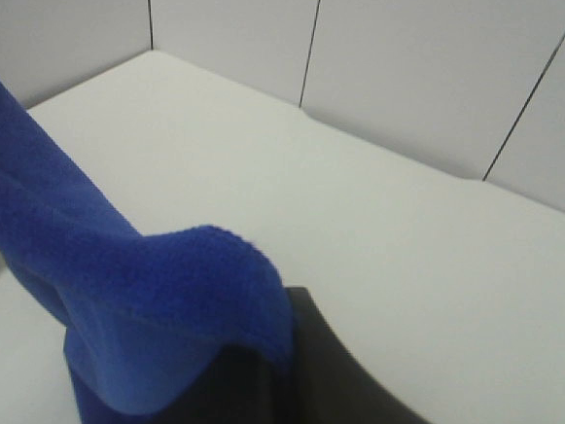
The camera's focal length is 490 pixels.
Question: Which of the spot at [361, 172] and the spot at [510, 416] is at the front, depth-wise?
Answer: The spot at [510, 416]

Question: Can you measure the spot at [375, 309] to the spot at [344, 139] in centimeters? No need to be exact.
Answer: 33 centimetres

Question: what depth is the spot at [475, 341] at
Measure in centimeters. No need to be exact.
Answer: 54 centimetres

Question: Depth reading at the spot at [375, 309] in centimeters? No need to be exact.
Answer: 56 centimetres

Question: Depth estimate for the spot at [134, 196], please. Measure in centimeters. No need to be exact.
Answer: 65 centimetres

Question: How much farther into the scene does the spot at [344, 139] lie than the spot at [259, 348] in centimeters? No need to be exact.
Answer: 71 centimetres

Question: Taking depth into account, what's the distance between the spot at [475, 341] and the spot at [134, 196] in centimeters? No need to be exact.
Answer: 45 centimetres

